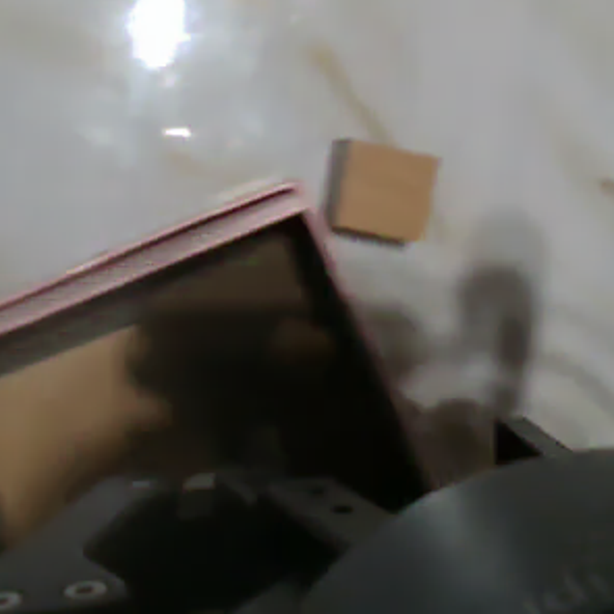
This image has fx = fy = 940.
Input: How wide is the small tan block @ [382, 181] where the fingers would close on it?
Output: 3.3 cm
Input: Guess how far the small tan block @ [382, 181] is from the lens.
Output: 30.3 cm
